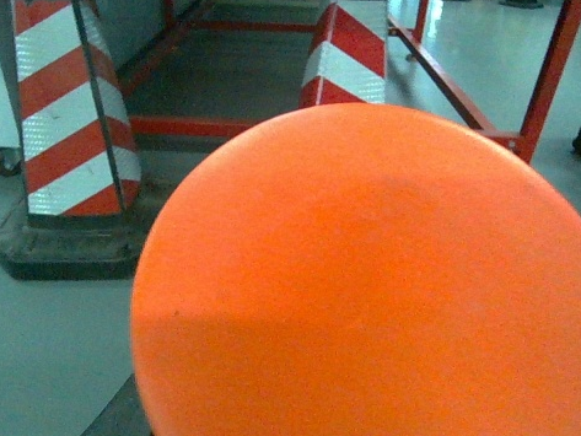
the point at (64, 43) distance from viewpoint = 82.2 centimetres
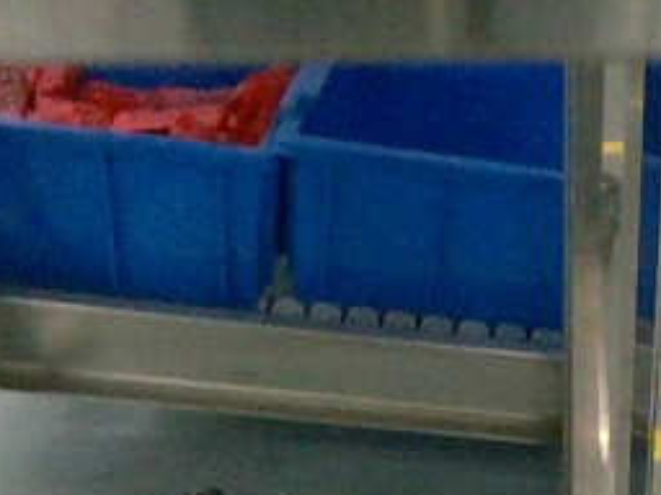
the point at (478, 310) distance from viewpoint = 100.9 centimetres
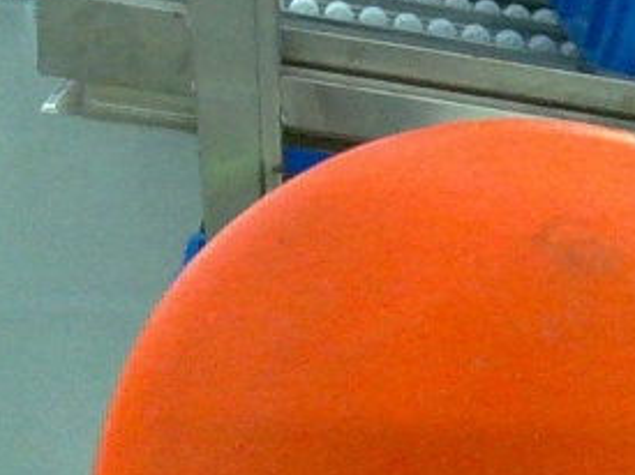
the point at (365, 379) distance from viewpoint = 6.7 centimetres
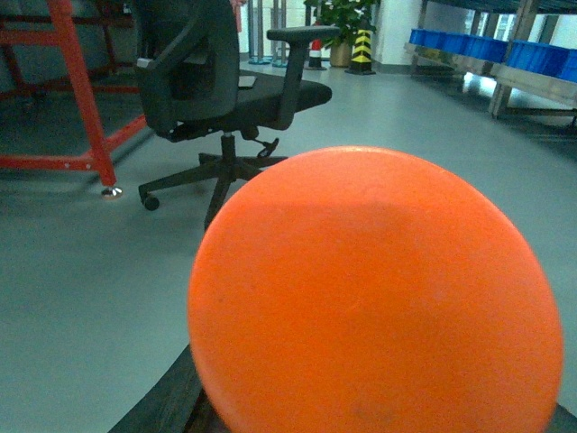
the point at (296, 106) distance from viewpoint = 106.9 centimetres
